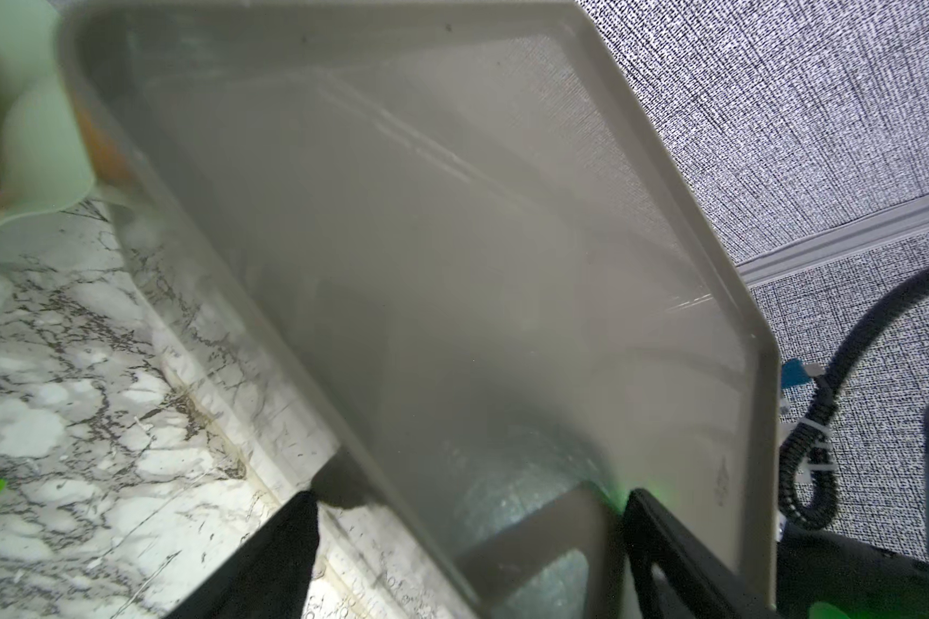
Question: The ribbed black hose is to the right of the end effector, true? Return a boolean.
Answer: true

Question: From the fingertips, how far forward (along the gripper axis) is the ribbed black hose?
Answer: 4.9 centimetres

